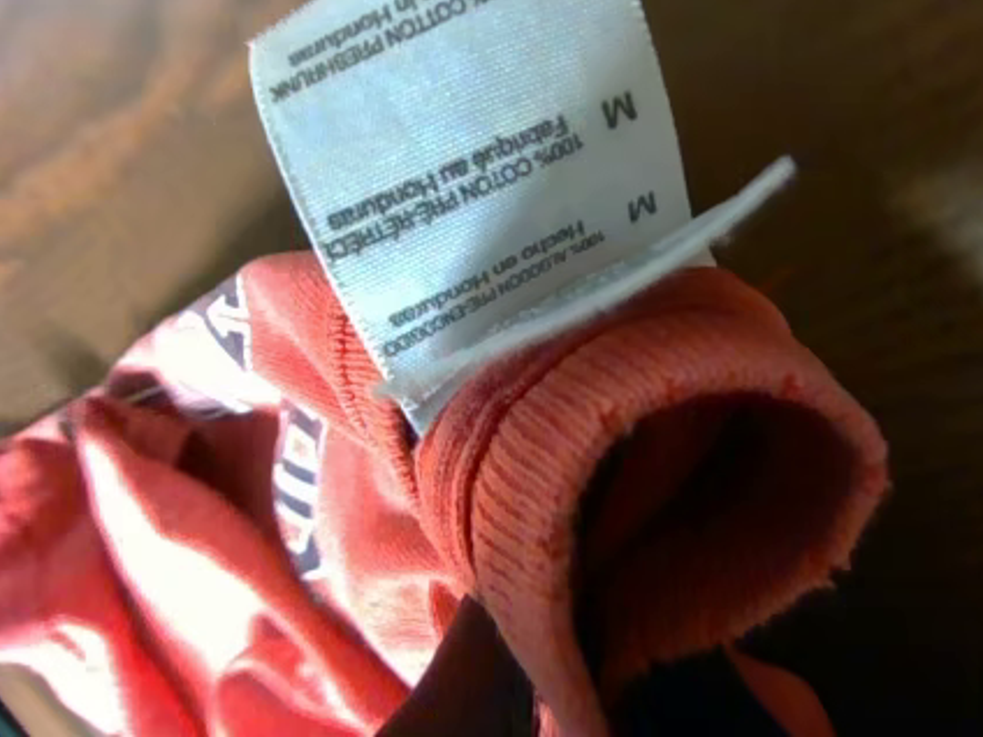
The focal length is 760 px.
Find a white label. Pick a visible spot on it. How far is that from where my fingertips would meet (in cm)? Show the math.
Where the fingertips would meet: pixel (578, 592), depth ~ 9.5 cm
White label: pixel (460, 84), depth ~ 6.7 cm
Ahead = object depth - fingertip depth = 6.7 - 9.5 = -2.8 cm
Right of the fingertips ~ -1.0 cm
Down from the fingertips ~ -5.5 cm
Straight-line distance = sqrt(ahead**2 + right**2 + down**2) = sqrt((-2.8)**2 + (-1.0)**2 + (-5.5)**2) = 6.3 cm
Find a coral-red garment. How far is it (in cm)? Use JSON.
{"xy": [219, 575], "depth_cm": 19.0}
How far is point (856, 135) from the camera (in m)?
0.098
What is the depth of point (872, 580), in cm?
12.7
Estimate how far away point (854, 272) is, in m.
0.106
